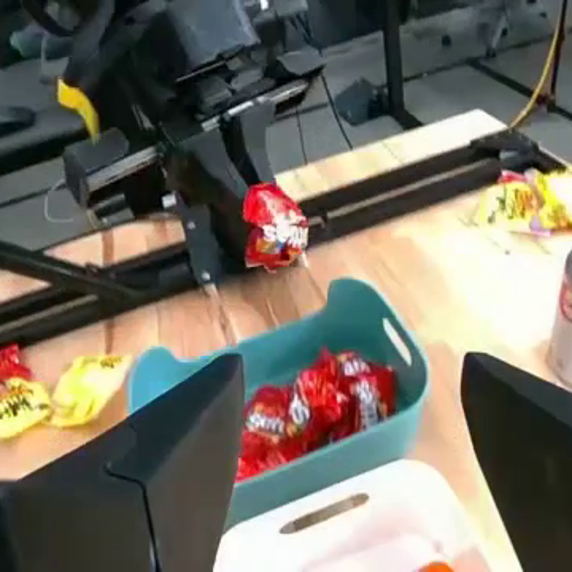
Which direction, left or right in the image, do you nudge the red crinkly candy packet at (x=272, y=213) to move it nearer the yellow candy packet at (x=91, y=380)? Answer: left
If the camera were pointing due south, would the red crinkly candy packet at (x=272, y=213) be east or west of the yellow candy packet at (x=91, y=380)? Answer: west
